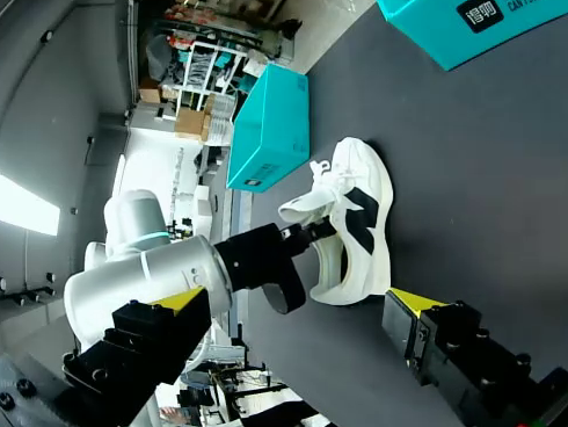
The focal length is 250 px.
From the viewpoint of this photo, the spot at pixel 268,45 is 276 centimeters away.
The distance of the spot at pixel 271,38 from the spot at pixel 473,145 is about 351 centimeters.
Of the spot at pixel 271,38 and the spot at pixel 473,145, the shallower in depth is the spot at pixel 473,145.
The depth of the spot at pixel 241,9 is 398 centimeters.
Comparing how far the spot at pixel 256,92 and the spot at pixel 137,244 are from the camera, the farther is the spot at pixel 256,92.
